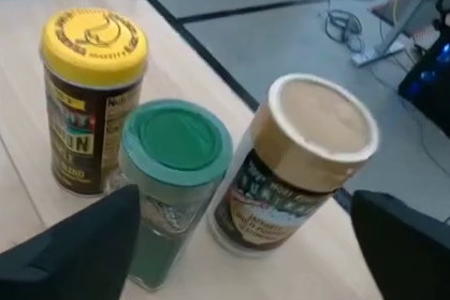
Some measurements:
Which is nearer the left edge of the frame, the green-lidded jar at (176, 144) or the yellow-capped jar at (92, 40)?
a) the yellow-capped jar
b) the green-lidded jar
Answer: a) the yellow-capped jar
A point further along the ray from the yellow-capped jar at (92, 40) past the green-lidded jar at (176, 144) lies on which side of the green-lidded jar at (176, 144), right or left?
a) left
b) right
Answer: b) right
